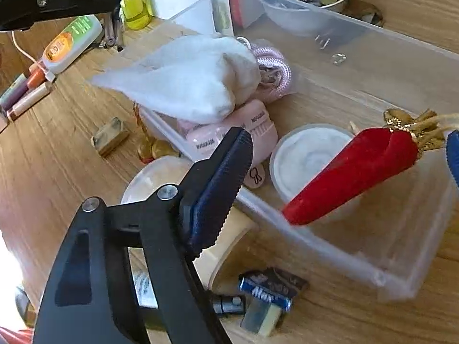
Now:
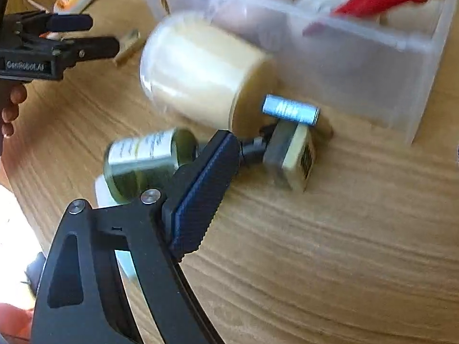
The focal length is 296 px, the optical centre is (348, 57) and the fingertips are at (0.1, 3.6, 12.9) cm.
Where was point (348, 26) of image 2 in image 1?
[323, 245]
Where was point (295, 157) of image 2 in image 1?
[268, 330]
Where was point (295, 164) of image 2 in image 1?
[270, 333]
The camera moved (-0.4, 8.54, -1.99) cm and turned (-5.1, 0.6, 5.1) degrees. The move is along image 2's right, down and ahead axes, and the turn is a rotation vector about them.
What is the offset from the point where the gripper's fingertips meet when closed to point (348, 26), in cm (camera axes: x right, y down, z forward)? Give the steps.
In image 1: (323, 245)
Lens distortion: too large to triangulate
Estimated depth ≈ 13.1 cm
Right of the camera = (x - centre x) · depth / focal length = (348 - 348) · 13.1 / 296 = 0.0 cm
Down from the camera = (y - centre y) · depth / focal length = (26 - 57) · 13.1 / 296 = -1.4 cm
Offset = (right, down, depth) - fingertips = (0.0, -1.4, 13.1) - (0.1, 3.6, 12.9) = (-0.1, -5.0, 0.2) cm
Would the fingertips close on that exact spot? no
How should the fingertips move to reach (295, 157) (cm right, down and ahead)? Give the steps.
In image 1: (268, 330)
Lens distortion: too large to triangulate
Estimated depth ≈ 13.0 cm
Right of the camera ≈ -2.4 cm
Down from the camera ≈ 4.6 cm
Offset = (right, down, depth) - fingertips = (-2.4, 4.6, 13.0) - (0.1, 3.6, 12.9) = (-2.5, 1.0, 0.1) cm
Would the fingertips close on that exact spot? maybe
